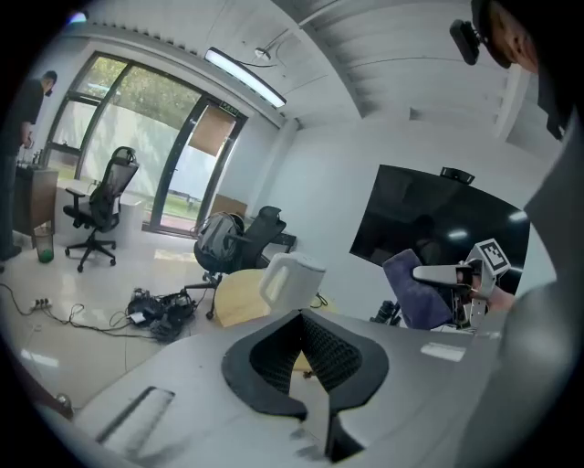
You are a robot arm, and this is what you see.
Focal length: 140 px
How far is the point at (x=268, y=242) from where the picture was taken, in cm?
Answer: 129 cm
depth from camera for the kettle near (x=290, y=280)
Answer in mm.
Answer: 390 mm
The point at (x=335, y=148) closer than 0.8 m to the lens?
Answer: nope
